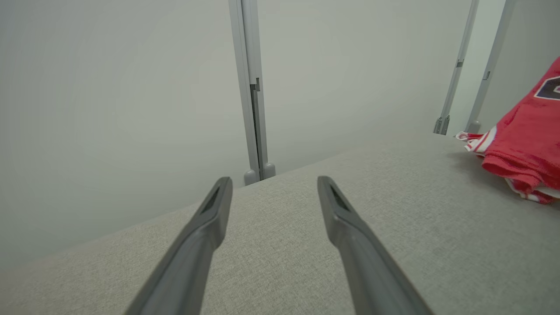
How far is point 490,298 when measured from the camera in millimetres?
176

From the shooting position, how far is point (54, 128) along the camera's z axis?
0.407m

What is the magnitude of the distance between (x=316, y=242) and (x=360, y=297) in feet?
0.605

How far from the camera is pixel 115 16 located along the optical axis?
0.391 meters

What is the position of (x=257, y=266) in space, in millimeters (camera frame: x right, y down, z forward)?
(-23, 102, 217)

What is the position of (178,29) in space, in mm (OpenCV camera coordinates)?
(-222, -299, 451)

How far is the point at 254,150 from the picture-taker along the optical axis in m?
0.666

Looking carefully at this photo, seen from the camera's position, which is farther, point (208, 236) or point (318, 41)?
point (318, 41)

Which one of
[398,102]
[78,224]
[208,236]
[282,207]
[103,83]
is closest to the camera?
[208,236]

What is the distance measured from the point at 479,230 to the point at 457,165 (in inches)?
7.55

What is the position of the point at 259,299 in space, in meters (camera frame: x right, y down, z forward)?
(-0.019, 0.117, 0.187)

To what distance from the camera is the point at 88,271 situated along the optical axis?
0.749 feet

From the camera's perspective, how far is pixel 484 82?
0.957 meters

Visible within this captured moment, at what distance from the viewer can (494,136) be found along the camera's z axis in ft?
1.073

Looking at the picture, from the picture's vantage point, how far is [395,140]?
534 mm

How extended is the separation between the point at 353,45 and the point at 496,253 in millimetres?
678

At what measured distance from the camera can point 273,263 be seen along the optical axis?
220mm

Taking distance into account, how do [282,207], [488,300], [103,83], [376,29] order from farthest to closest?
[376,29] > [103,83] > [282,207] > [488,300]

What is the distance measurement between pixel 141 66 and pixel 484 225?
25.53 inches

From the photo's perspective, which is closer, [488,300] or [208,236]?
[208,236]

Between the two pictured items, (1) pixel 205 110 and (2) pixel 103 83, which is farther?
(1) pixel 205 110

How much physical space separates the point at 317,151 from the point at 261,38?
415 mm

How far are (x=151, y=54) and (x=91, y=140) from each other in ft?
0.747
